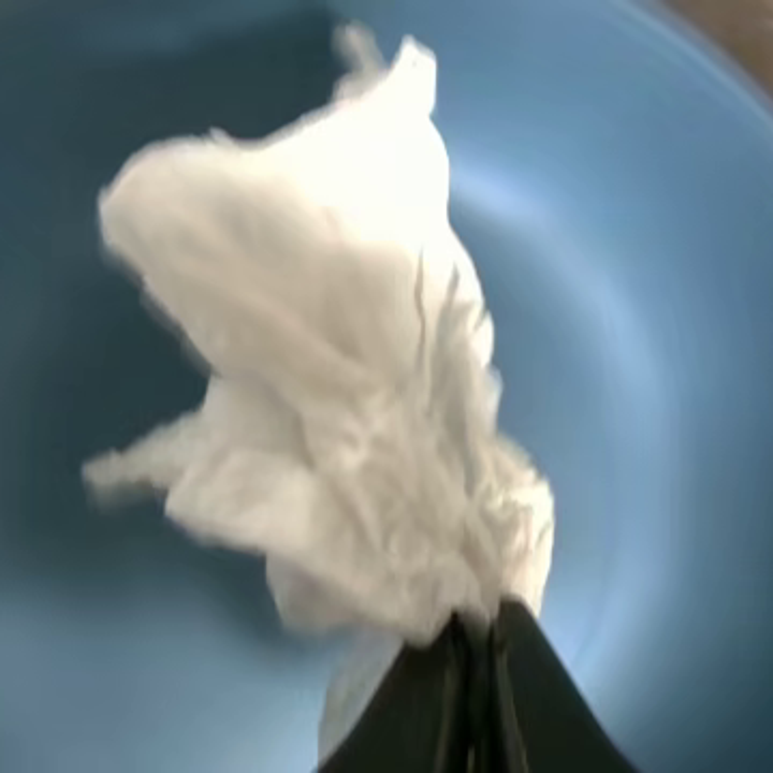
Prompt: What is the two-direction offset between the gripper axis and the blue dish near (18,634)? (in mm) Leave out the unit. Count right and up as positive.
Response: -80, -22

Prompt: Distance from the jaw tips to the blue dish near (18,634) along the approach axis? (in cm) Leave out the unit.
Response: 2.0

